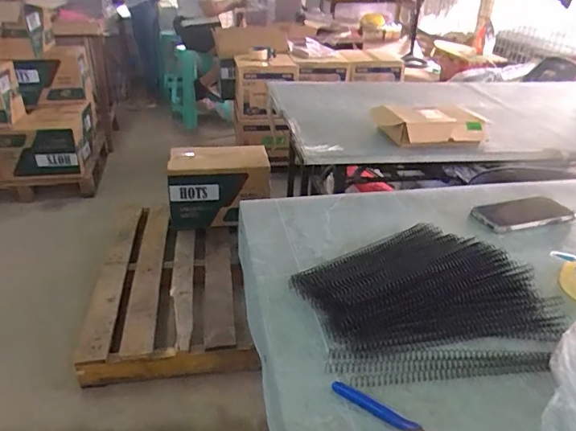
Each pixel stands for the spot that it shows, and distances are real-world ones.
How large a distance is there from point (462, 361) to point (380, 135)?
1.128 meters

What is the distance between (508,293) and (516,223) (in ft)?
0.747

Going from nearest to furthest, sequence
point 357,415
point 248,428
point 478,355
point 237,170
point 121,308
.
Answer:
point 357,415
point 478,355
point 248,428
point 121,308
point 237,170

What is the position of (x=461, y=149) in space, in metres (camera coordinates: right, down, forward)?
(0.573, -0.219, 1.515)

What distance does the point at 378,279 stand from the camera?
59.7 cm

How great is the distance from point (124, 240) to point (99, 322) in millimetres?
441

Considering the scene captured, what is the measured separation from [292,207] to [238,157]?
4.367 ft

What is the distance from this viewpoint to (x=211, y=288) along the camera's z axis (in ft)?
6.134

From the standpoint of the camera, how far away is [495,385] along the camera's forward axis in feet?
1.616

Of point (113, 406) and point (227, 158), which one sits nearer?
point (113, 406)

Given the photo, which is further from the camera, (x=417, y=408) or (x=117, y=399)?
(x=117, y=399)

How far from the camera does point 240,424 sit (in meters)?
1.381

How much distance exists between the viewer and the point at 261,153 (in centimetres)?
222.0

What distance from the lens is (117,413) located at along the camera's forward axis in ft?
4.929

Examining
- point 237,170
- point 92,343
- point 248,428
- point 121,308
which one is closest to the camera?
point 248,428

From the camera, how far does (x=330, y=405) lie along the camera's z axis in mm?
458

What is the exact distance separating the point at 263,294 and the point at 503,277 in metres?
0.329

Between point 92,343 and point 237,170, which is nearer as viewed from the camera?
point 92,343

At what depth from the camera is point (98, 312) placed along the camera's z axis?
183.3 cm

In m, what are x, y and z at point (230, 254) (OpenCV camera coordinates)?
(-0.251, 0.170, 1.997)

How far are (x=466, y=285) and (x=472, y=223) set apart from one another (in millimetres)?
251

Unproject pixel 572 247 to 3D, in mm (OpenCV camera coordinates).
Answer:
(482, 54, 778)

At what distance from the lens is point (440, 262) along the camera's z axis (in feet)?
2.051
